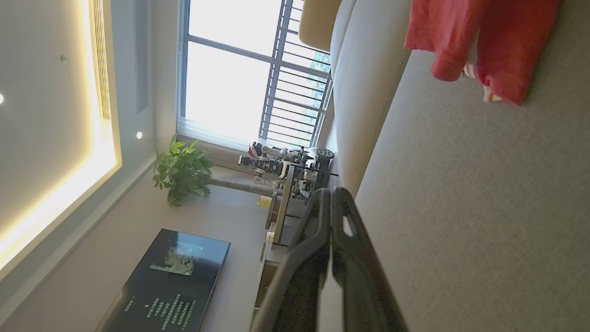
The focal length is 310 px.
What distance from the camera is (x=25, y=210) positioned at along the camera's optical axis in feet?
8.71

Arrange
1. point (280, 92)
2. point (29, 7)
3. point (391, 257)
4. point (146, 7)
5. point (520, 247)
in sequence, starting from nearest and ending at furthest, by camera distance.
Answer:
point (520, 247) → point (391, 257) → point (29, 7) → point (146, 7) → point (280, 92)

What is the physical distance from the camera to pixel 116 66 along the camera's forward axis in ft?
10.97

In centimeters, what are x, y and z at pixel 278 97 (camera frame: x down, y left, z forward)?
(-94.9, 22.3, 427.2)

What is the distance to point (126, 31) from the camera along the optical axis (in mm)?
3355

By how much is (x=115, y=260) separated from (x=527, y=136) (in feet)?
11.46

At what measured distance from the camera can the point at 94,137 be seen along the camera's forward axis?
3338 mm

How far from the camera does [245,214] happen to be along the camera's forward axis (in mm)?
3767

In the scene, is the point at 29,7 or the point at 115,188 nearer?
the point at 29,7

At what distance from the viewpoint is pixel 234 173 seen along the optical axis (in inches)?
167.94

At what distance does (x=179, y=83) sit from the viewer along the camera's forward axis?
13.839 feet

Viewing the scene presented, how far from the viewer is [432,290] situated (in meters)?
0.22

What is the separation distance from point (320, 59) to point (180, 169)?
219.1cm

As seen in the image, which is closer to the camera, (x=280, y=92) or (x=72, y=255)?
(x=72, y=255)

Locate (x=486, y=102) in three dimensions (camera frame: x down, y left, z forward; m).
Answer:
(-0.044, -0.131, 0.196)

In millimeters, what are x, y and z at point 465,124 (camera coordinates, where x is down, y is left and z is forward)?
(-31, -127, 216)

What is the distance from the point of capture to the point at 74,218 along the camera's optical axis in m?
3.08

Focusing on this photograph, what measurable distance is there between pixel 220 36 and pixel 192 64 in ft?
1.81

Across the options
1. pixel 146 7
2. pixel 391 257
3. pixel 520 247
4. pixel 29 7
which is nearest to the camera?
pixel 520 247

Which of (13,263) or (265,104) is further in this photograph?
(265,104)

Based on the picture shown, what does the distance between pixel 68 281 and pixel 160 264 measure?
0.74 meters

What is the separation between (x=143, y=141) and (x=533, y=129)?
454.2cm

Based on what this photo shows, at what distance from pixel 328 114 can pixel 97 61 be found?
256.8cm
